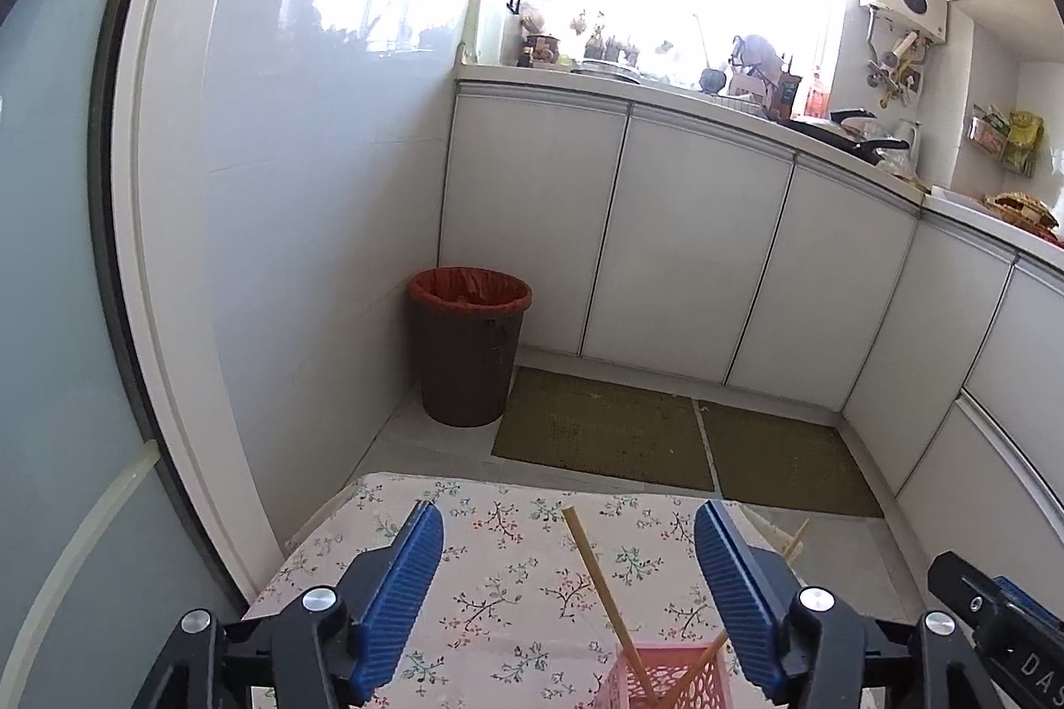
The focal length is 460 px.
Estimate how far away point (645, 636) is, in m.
0.383
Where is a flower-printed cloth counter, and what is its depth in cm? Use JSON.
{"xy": [491, 578], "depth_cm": 41.1}
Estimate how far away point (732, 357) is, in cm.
117.2
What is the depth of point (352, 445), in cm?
81.9
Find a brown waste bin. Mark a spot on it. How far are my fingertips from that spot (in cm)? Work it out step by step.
Where the fingertips would meet: pixel (571, 515), depth ≈ 13.1 cm
Brown waste bin: pixel (468, 348), depth ≈ 90.2 cm
Forward = object depth - fingertip depth = 90.2 - 13.1 = 77.1 cm
Right of the fingertips ≈ -20.6 cm
Down from the fingertips ≈ -12.8 cm
Distance = sqrt(forward^2 + right^2 + down^2) = sqrt(77.1^2 + (-20.6)^2 + (-12.8)^2) = 80.8 cm
